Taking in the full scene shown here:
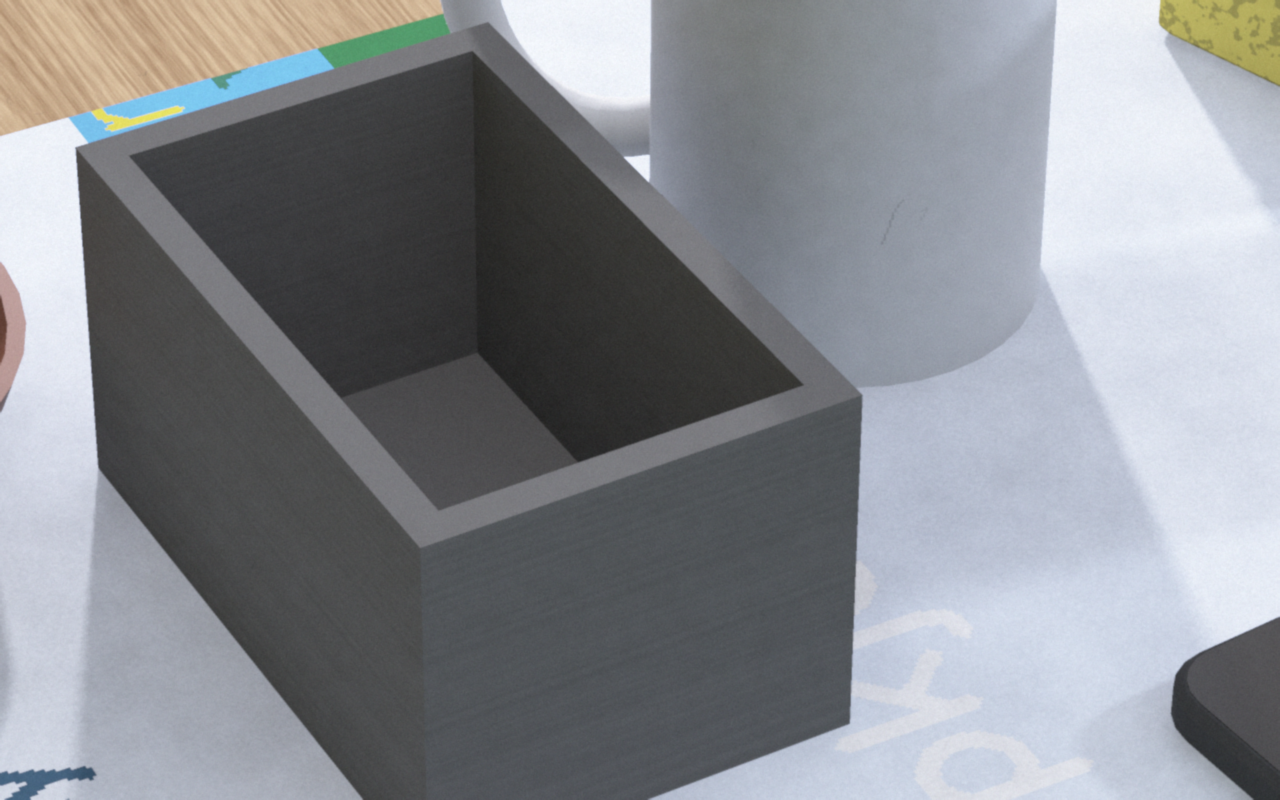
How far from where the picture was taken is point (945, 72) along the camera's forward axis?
32.89 inches

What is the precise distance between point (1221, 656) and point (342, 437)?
0.469 feet

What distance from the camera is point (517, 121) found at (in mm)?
828

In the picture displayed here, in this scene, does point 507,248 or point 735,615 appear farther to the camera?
point 507,248

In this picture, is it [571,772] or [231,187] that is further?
[231,187]

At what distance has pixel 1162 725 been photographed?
31.55 inches

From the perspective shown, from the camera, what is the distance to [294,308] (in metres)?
0.846

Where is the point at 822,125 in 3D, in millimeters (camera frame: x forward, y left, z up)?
(839, -29, 44)

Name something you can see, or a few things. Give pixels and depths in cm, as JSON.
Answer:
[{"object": "bin", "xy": [476, 382], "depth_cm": 86.5}]

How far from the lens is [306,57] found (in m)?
0.947

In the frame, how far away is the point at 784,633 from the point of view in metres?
0.783

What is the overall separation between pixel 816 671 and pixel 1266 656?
0.070 metres

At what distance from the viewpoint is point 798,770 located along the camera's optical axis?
0.793 metres

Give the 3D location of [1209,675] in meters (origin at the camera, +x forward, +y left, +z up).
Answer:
(0.798, -0.086, -0.042)

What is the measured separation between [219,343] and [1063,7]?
9.30 inches

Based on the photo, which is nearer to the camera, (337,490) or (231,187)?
(337,490)

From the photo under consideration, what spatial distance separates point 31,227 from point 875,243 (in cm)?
15.2

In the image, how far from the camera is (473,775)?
76.5 centimetres
